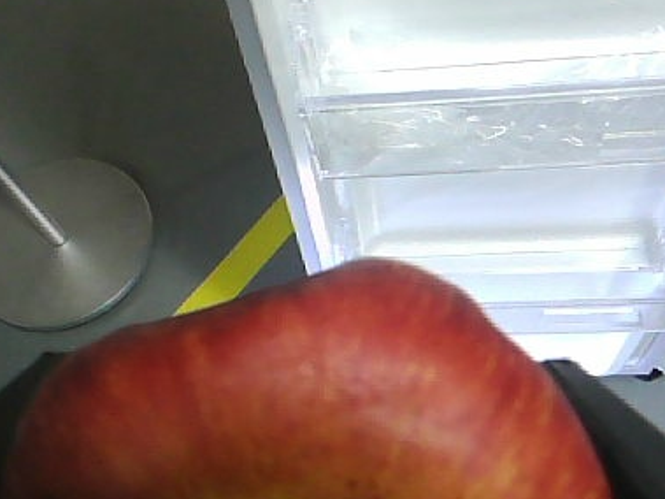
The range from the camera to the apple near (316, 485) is 3.2 in.
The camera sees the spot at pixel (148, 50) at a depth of 56.4 in.
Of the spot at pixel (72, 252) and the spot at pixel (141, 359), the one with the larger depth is the spot at pixel (72, 252).
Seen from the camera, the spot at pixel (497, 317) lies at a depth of 28.9 in.
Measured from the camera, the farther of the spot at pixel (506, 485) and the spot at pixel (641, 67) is the spot at pixel (641, 67).
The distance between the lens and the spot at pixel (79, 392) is 3.4 in.
